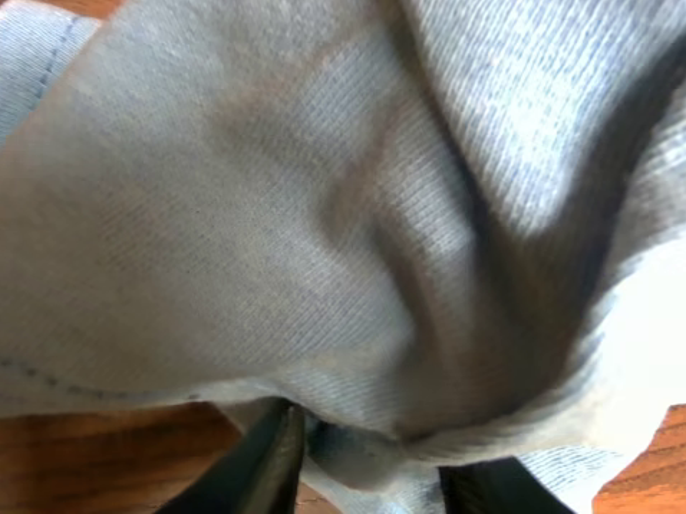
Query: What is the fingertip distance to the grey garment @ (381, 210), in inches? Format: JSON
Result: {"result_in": 1.8}
